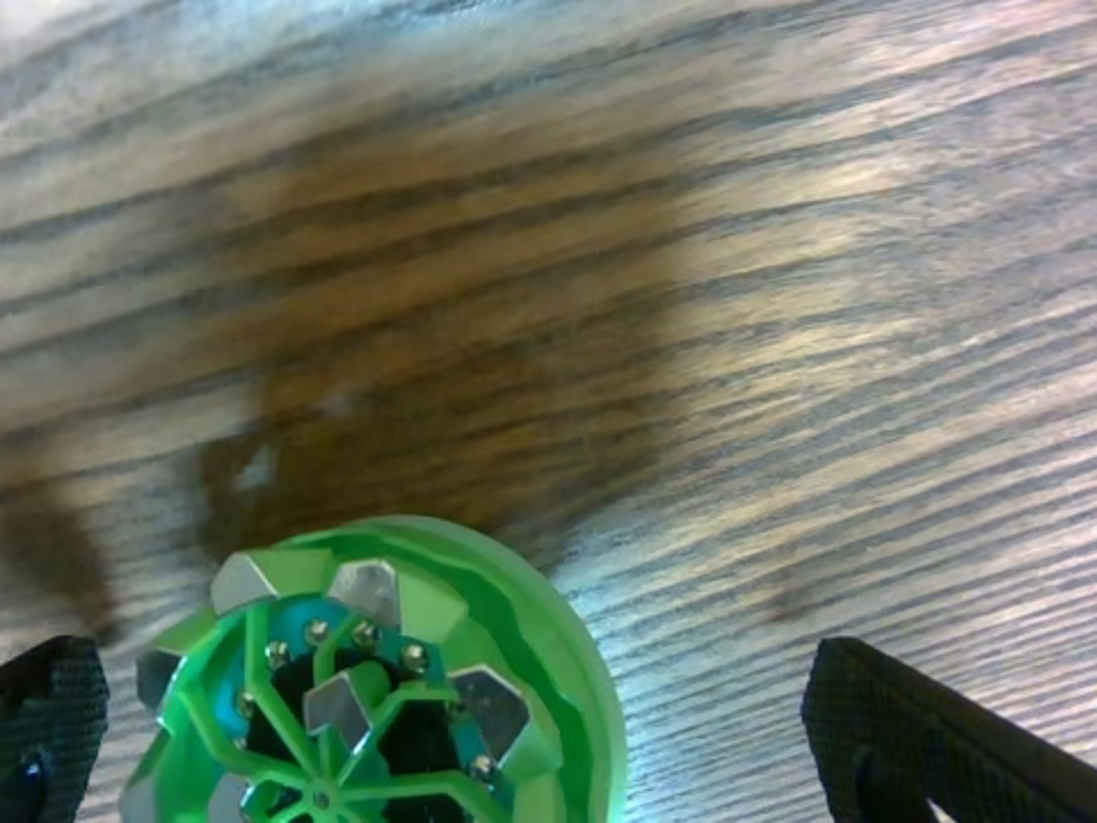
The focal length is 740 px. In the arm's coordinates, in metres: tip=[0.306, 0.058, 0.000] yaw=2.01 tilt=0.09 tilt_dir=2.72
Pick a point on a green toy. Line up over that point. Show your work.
Green toy: at (373, 661)
Where the gripper would land: (437, 628)
Offset right in the image ~ -0.008 m
Offset up in the image ~ 0.017 m, after correcting for the viewing angle (in raw pixels, the point is below the landing spot)
Image right, in the arm's axes = (cos(yaw), sin(yaw)) = (cos(2.01), sin(2.01)) = (-0.425, 0.905)
Image up, in the arm's axes = (-sin(yaw), cos(yaw)) = (-0.905, -0.425)
Move = offset right * image right + offset up * image up = -0.008 * (-0.425, 0.905) + 0.017 * (-0.905, -0.425) = (-0.012, -0.014) m
New position = tip + move = (0.306, 0.058) + (-0.012, -0.014) = (0.294, 0.044) m
Length of the move = sqrt((-0.012)**2 + (-0.014)**2) = 0.018 m
Lined up to begin with (within 0.02 m)? 0.018 < 0.02, so yes
